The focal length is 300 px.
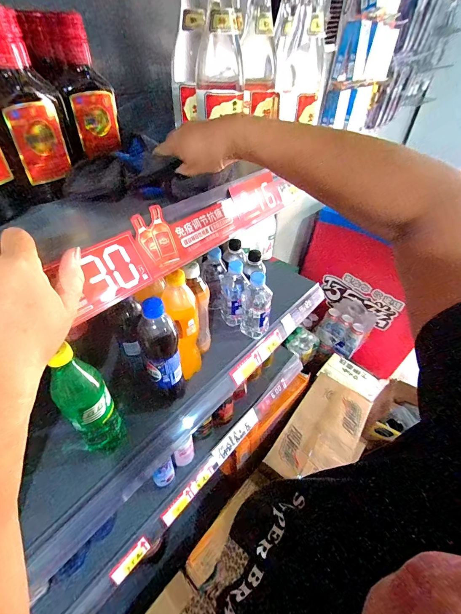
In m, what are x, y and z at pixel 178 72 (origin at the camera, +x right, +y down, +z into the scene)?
(-0.085, -0.382, 0.484)

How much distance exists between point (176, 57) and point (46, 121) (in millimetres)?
284

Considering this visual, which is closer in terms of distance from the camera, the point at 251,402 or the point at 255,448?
the point at 251,402

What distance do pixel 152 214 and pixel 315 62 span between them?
388mm

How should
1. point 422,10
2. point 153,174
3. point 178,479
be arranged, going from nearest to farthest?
1. point 153,174
2. point 178,479
3. point 422,10

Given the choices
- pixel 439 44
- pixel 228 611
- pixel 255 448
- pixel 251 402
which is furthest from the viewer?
pixel 439 44

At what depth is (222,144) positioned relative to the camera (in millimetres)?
303

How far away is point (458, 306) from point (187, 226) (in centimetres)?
24.7

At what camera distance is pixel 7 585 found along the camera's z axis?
0.179 m

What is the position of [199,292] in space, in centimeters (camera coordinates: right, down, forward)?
(-5.7, -2.6, 55.0)

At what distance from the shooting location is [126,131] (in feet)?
1.972

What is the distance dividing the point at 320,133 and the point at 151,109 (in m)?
0.453

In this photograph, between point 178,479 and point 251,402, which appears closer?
point 178,479

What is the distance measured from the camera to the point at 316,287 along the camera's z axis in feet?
2.740

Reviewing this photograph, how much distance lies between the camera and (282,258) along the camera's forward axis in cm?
144.1

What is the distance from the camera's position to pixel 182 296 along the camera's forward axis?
486 mm

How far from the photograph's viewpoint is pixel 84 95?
351 millimetres

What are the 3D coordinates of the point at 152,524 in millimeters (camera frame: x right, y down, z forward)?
(-192, 533, 729)

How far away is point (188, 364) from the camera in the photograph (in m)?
0.586

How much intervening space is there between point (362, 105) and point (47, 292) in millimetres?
1820

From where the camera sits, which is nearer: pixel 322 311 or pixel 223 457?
pixel 223 457

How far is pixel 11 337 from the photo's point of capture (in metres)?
0.182

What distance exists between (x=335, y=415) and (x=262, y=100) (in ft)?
3.375
